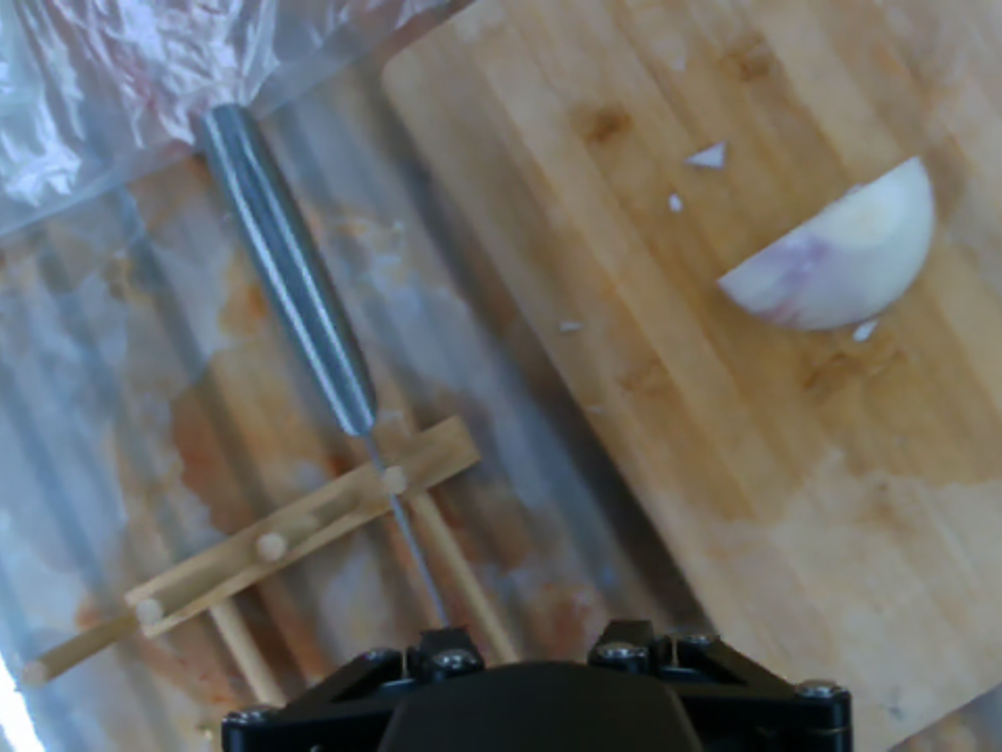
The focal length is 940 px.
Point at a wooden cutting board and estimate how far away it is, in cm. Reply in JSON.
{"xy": [919, 489], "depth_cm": 37.2}
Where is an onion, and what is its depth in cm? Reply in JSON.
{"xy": [831, 274], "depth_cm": 34.1}
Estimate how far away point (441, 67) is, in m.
0.383
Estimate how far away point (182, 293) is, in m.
0.407
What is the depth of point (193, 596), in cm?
36.3
